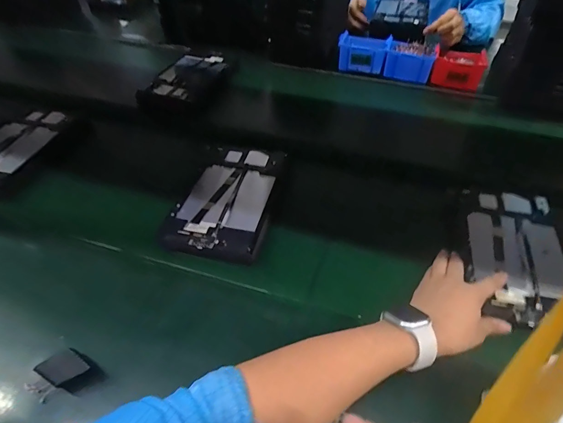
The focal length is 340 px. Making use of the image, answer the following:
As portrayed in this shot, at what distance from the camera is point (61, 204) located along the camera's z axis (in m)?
0.727

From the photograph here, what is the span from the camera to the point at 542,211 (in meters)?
0.514

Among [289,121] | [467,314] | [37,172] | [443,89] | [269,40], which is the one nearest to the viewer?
[467,314]

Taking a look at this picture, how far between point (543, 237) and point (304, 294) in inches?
14.68

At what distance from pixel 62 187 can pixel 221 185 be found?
343 millimetres

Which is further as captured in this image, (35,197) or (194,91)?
(194,91)

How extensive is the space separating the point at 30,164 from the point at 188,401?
580mm

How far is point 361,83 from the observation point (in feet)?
2.859

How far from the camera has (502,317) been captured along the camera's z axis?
0.416m

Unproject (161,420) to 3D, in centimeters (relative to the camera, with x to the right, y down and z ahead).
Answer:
(-7.8, 13.7, 23.1)

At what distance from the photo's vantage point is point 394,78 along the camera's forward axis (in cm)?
84.2

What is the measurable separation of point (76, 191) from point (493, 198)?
79.4 cm

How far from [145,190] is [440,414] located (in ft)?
2.607

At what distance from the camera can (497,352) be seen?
41.7cm

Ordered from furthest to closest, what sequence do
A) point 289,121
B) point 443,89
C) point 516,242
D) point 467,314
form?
1. point 289,121
2. point 443,89
3. point 516,242
4. point 467,314

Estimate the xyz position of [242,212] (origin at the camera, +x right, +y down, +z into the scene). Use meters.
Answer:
(-0.063, 0.002, 0.573)

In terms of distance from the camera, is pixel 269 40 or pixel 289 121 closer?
pixel 269 40

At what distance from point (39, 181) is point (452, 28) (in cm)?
96.0

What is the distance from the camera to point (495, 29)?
0.949 m

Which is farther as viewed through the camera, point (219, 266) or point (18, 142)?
point (18, 142)

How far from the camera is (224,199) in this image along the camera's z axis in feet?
1.886

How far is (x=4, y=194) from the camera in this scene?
627 millimetres

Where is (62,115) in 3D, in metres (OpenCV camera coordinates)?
(-0.454, -0.199, 0.751)
